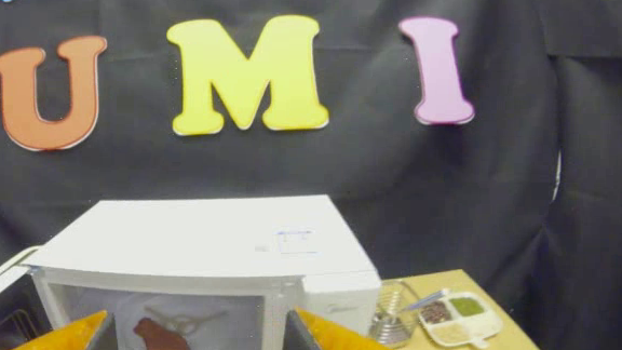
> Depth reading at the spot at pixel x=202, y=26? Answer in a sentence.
The z-distance from the camera to the spot at pixel x=202, y=26 is 712 millimeters.
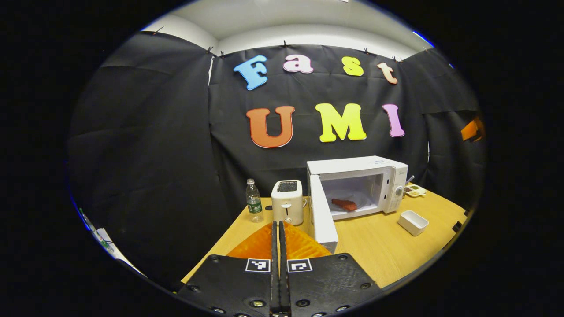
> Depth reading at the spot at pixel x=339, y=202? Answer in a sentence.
The z-distance from the camera to the spot at pixel x=339, y=202 is 523 millimeters.
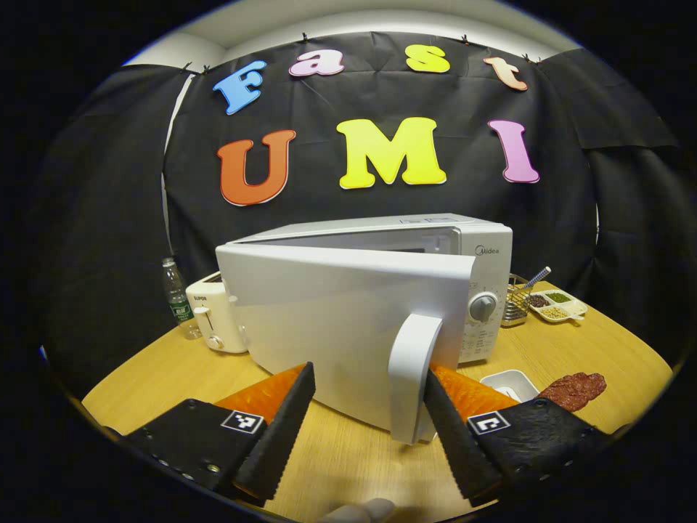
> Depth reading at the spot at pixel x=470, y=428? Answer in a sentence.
The z-distance from the camera to the spot at pixel x=470, y=428 is 57 millimeters.
